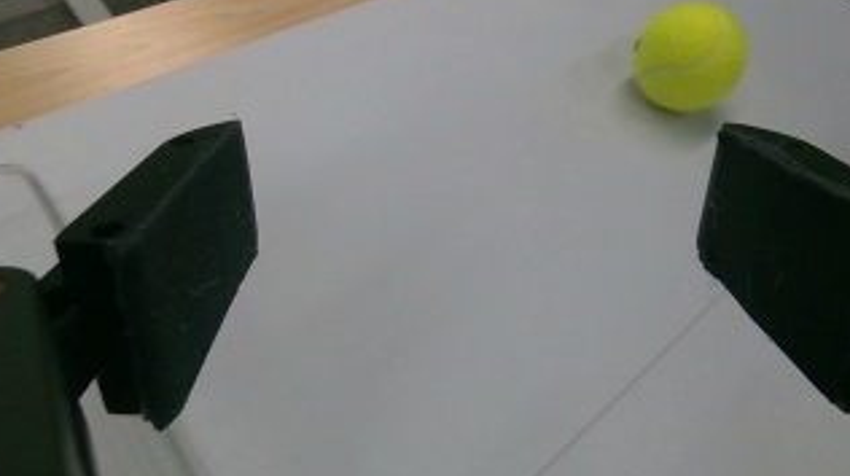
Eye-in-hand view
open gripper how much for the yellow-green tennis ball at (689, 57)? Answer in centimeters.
6.3
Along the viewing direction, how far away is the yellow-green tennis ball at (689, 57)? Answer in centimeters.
33.6
